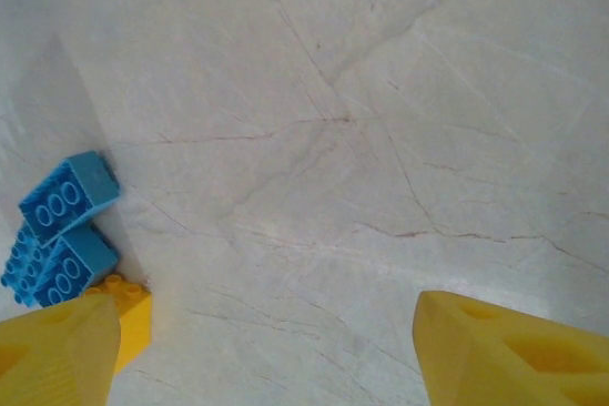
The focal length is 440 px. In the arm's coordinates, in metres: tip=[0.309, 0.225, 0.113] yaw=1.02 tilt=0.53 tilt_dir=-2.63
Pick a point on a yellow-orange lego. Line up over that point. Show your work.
Yellow-orange lego: pixel (133, 317)
Where the gripper would land: (374, 189)
Offset right in the picture ≈ -0.131 m
Offset up in the picture ≈ -0.091 m
Picture right, in the arm's axes = (cos(yaw), sin(yaw)) = (cos(1.02), sin(1.02)) = (0.523, 0.852)
Picture up, in the arm's axes = (-sin(yaw), cos(yaw)) = (-0.852, 0.523)
Move = offset right × picture right + offset up × picture up = -0.131 × (0.523, 0.852) + (-0.091) × (-0.852, 0.523) = (0.009, -0.159) m
Goal = tip + move = (0.309, 0.225) + (0.009, -0.159) = (0.318, 0.066) m
Distance to move = √(0.009² + (-0.159)²) = 0.159 m
Lined up before the move (within 0.02 m)? 0.159 ≥ 0.02, so no
